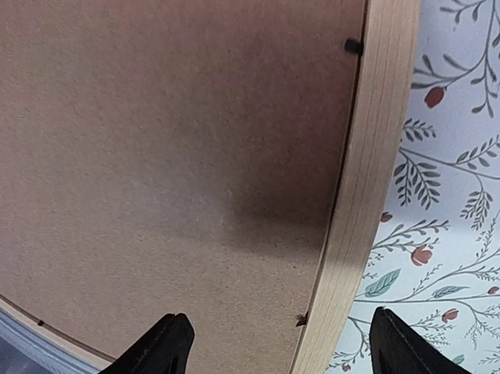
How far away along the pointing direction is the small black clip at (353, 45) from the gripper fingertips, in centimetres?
4.1 centimetres

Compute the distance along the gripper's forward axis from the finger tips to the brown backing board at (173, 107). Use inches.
1.9 inches

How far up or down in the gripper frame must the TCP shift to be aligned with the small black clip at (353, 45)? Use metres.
0.090 metres up

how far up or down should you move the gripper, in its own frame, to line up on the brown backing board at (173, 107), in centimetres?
6.7 centimetres up

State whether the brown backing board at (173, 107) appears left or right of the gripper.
left

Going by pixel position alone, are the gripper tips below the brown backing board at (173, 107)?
yes

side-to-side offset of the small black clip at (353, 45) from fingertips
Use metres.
0.026 metres right

